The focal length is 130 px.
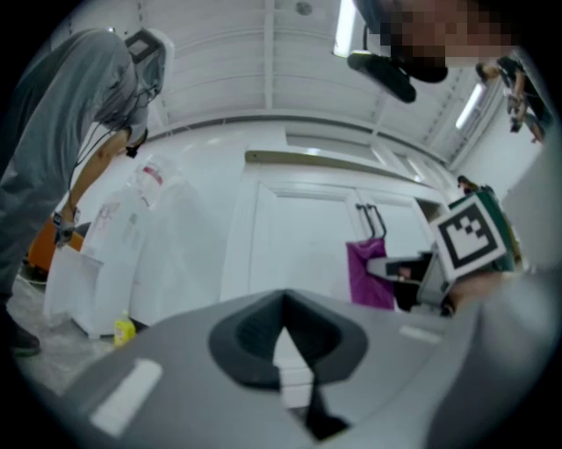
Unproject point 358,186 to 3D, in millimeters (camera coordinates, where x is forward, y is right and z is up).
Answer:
(372, 238, 119)

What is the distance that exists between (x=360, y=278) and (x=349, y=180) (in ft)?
1.01

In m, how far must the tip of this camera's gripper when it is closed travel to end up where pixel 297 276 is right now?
0.13

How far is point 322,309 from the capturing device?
73 millimetres

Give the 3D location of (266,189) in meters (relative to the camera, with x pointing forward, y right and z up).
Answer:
(0.332, -0.041, 0.089)

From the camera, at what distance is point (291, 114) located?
5.545 ft

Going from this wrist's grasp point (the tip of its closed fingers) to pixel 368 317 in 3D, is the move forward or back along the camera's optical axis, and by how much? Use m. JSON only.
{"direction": "back", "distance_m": 0.052}

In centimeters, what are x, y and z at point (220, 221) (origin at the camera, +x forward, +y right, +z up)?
(84.9, -41.6, 2.1)

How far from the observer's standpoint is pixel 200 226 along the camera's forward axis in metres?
0.82

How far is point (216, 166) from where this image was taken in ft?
3.80

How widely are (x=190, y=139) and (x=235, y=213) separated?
2.12 metres

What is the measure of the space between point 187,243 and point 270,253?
2.551ft

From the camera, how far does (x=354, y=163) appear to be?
0.40 m

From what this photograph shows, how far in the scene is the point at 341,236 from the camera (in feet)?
0.93

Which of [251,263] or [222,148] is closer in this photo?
[251,263]

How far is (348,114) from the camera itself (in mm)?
1761

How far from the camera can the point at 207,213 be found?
2.869ft

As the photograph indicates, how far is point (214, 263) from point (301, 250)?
64.6cm

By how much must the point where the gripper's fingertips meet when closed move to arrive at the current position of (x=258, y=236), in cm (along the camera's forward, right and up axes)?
(15.6, -5.6, 2.9)

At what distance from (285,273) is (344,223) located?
18.5cm

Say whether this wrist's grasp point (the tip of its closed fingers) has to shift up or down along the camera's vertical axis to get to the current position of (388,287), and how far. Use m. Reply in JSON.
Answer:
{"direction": "down", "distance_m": 0.048}

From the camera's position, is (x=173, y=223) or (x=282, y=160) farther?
(x=173, y=223)

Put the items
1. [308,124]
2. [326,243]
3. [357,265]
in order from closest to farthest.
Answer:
1. [357,265]
2. [326,243]
3. [308,124]

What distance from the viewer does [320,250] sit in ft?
0.87

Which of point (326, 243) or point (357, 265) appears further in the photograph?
point (326, 243)

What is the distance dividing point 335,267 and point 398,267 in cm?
12.3

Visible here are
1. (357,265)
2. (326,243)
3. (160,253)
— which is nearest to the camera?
(357,265)
